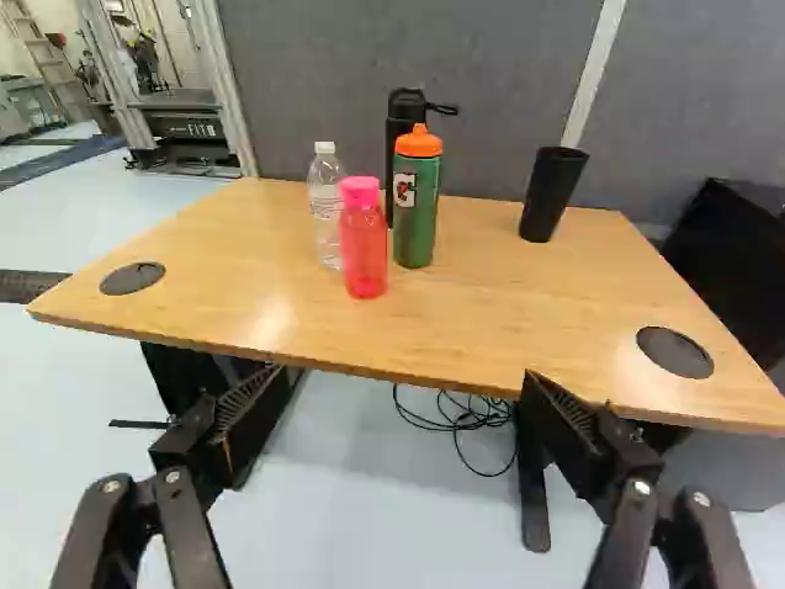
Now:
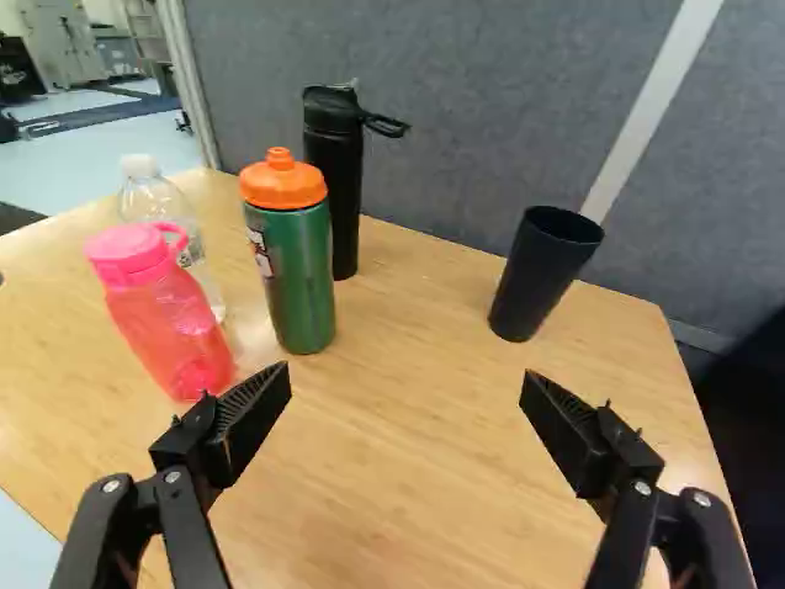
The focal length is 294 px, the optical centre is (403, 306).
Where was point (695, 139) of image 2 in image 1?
[622, 92]
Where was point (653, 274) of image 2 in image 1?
[612, 190]
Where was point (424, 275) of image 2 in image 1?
[463, 218]
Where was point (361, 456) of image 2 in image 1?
[488, 302]
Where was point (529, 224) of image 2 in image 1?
[545, 157]
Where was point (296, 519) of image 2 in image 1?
[472, 330]
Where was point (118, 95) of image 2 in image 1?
[49, 145]
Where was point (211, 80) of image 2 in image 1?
[251, 101]
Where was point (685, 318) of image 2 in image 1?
[638, 218]
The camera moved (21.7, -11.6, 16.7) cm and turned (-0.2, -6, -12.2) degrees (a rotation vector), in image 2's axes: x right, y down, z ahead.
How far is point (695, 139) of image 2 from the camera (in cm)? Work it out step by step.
Same point in image 1: (622, 92)
Lens distortion: too large to triangulate
Depth by eye ~ 40.0 cm
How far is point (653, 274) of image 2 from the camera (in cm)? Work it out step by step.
Same point in image 1: (612, 190)
Lens distortion: small
With the camera's turn undone = (612, 190) rotated by (0.2, 6, 12.2) degrees = (685, 233)
Parallax in y = 233 - 274 = -41 px
Pixels from centre = 233 - 306 = -73 px
Depth = (focal length * move down - pixels from centre * move ahead) / parallax = (294 * (-11.6) - (-73) * 16.7) / (-41) = (-3410.4 - (-1219.1)) / (-41) = -2191.3 / (-41) = 53.4 cm
